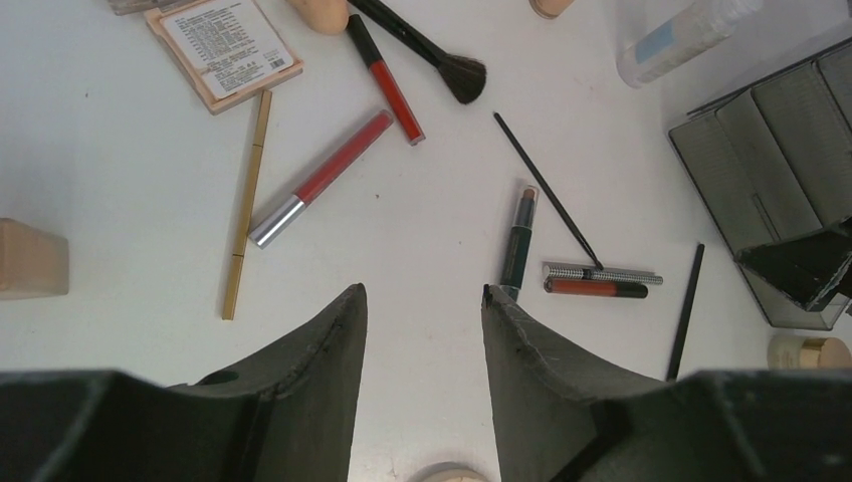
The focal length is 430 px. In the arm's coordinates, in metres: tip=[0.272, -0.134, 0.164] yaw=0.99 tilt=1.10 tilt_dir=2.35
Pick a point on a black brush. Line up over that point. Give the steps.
Black brush: at (462, 72)
Going straight down, the gripper lands at: (337, 307)
Offset right in the image ~ 0.088 m
Offset up in the image ~ 0.182 m
Image right, in the arm's axes = (cos(yaw), sin(yaw)) = (cos(0.99), sin(0.99)) = (0.549, 0.836)
Image up, in the arm's axes = (-sin(yaw), cos(yaw)) = (-0.836, 0.549)
Move = offset right * image right + offset up * image up = 0.088 * (0.549, 0.836) + 0.182 * (-0.836, 0.549) = (-0.104, 0.173) m
Goal = tip + move = (0.272, -0.134) + (-0.104, 0.173) = (0.168, 0.039) m
Distance to move = sqrt((-0.104)**2 + 0.173**2) = 0.202 m
Lined up to begin with (within 0.02 m)? 0.202 >= 0.02, so no
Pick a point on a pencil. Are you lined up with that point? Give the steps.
Pencil: at (240, 238)
Going straight down, the gripper lands at: (337, 307)
Offset right in the image ~ -0.063 m
Offset up in the image ~ 0.042 m
Image right, in the arm's axes = (cos(yaw), sin(yaw)) = (cos(0.99), sin(0.99)) = (0.549, 0.836)
Image up, in the arm's axes = (-sin(yaw), cos(yaw)) = (-0.836, 0.549)
Move = offset right * image right + offset up * image up = -0.063 * (0.549, 0.836) + 0.042 * (-0.836, 0.549) = (-0.070, -0.030) m
Goal = tip + move = (0.272, -0.134) + (-0.070, -0.030) = (0.202, -0.164) m
Distance to move = sqrt((-0.070)**2 + (-0.030)**2) = 0.076 m
Lined up (within 0.02 m)? 0.076 >= 0.02, so no
